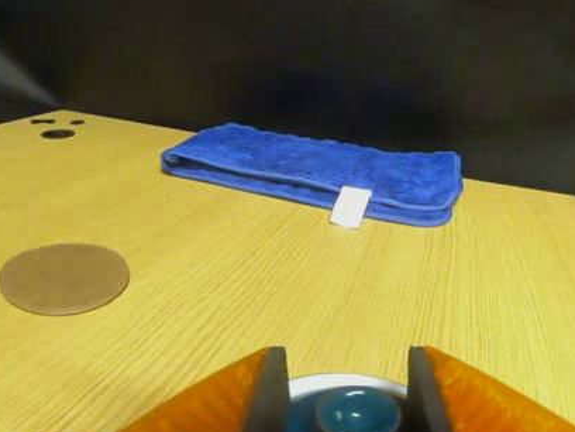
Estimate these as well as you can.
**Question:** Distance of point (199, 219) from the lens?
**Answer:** 440 mm

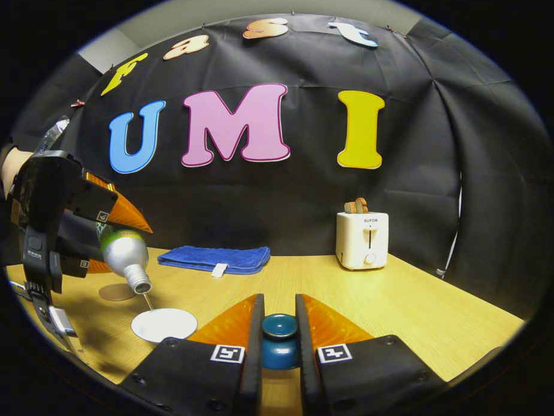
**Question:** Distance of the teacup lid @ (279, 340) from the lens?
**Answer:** 83 mm

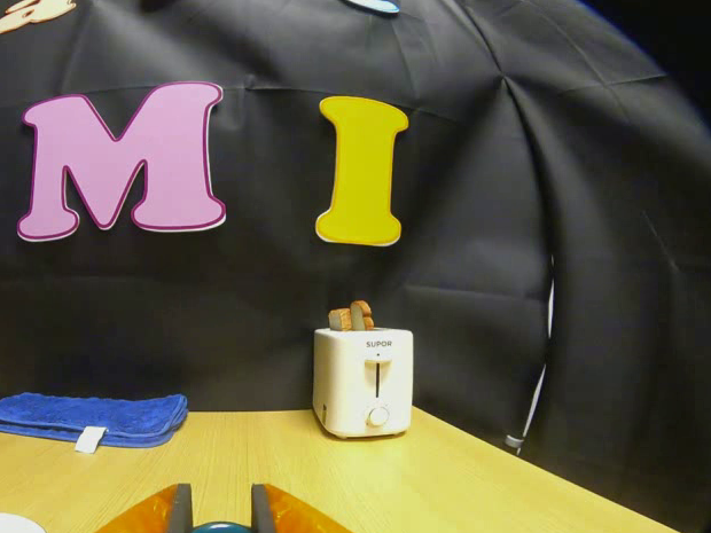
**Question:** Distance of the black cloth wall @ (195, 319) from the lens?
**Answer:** 595 mm

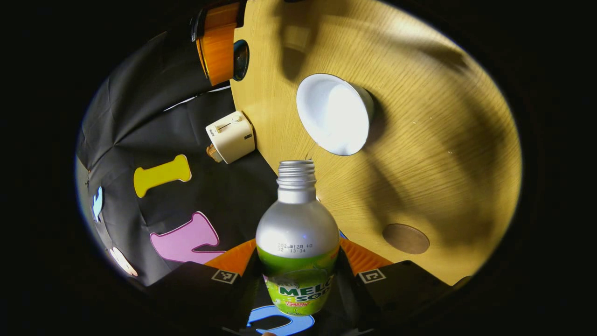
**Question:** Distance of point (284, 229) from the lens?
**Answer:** 78 mm

